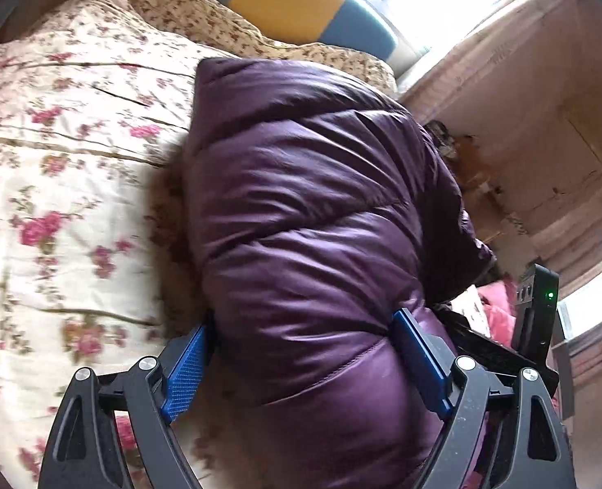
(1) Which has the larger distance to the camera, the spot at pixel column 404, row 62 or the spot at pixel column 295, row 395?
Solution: The spot at pixel column 404, row 62
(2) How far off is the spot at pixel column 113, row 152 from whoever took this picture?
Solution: ~13.5 centimetres
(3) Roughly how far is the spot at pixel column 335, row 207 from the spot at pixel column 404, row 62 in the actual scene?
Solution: ~153.9 centimetres
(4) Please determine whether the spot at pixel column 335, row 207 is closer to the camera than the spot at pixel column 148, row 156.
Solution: Yep
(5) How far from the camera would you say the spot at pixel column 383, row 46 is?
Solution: ~83.7 centimetres
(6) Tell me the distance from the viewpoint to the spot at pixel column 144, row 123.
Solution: ~16.4 centimetres
